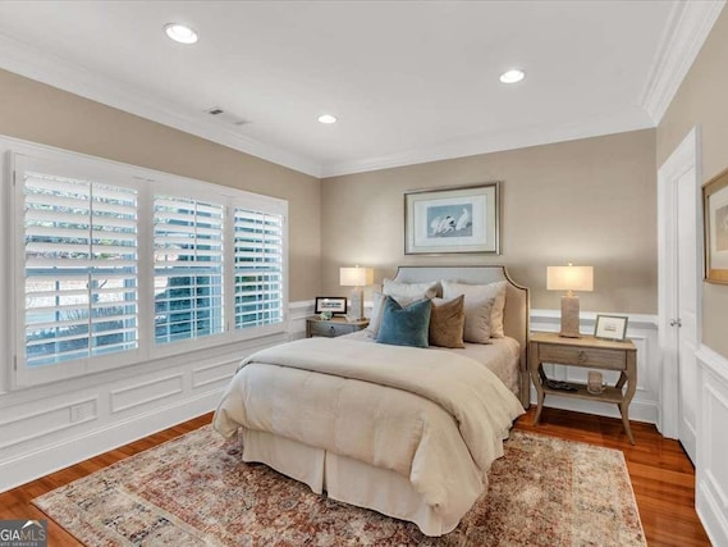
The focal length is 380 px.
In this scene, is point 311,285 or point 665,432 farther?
point 311,285

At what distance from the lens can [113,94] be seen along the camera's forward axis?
290 centimetres

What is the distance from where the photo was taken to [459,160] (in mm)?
4115

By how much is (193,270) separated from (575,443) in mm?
3444

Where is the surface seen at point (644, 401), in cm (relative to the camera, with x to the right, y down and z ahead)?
(243, 111, 325)

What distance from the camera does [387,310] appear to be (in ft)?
10.3

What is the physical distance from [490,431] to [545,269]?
2.18m

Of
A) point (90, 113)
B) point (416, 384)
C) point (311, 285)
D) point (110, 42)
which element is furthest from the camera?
point (311, 285)

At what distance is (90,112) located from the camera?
9.23ft

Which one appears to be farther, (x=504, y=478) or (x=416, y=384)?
(x=504, y=478)

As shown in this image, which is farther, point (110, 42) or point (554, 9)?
point (110, 42)

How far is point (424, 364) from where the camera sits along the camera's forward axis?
2244 mm

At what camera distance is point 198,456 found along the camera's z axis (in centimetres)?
276

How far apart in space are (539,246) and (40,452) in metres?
4.26

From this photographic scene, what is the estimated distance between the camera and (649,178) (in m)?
3.23

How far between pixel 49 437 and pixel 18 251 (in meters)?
1.24

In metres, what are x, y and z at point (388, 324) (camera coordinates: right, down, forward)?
(0.20, 0.41, 3.07)

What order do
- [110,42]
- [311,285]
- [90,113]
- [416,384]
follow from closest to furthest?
[416,384], [110,42], [90,113], [311,285]

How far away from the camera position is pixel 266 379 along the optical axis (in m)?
2.44

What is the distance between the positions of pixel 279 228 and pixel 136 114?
173cm

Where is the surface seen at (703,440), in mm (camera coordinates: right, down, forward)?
(1780, 873, 1954)

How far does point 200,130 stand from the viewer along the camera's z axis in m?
3.54

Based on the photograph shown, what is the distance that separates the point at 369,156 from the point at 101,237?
9.48ft
